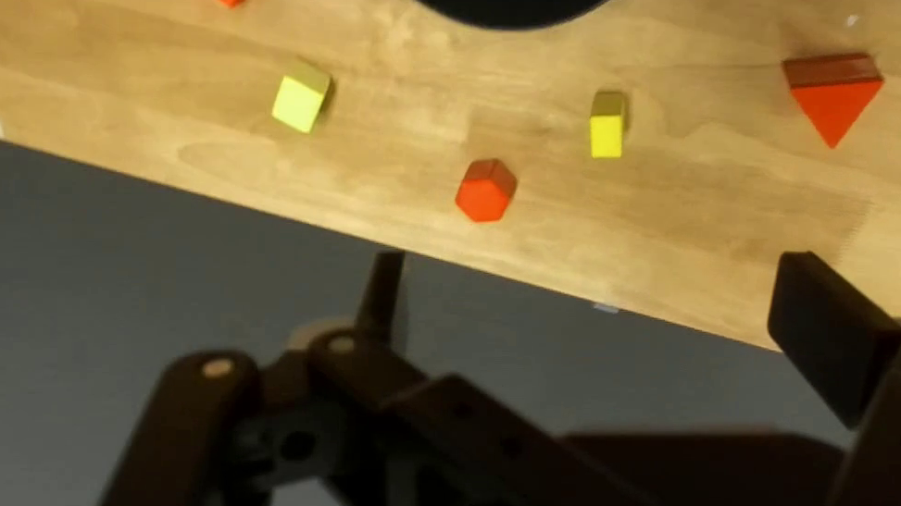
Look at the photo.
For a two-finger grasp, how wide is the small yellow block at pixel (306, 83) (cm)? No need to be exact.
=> 3
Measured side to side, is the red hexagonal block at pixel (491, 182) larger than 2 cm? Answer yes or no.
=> Yes
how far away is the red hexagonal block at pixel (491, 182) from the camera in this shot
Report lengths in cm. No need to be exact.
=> 46
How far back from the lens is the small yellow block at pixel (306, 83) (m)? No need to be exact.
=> 0.45
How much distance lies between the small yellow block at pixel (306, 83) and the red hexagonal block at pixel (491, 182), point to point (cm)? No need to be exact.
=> 14
